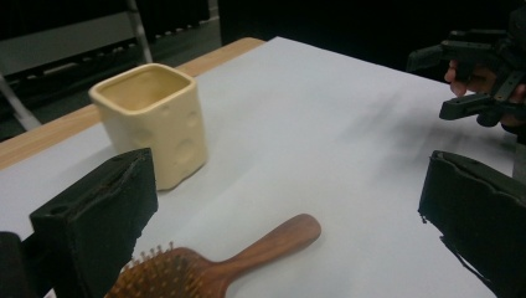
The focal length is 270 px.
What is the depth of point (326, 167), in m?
0.340
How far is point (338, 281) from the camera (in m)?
0.238
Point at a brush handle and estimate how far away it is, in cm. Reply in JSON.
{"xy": [297, 232], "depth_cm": 25.2}
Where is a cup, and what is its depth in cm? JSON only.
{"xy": [163, 123], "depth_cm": 25.1}
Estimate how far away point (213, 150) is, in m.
0.361
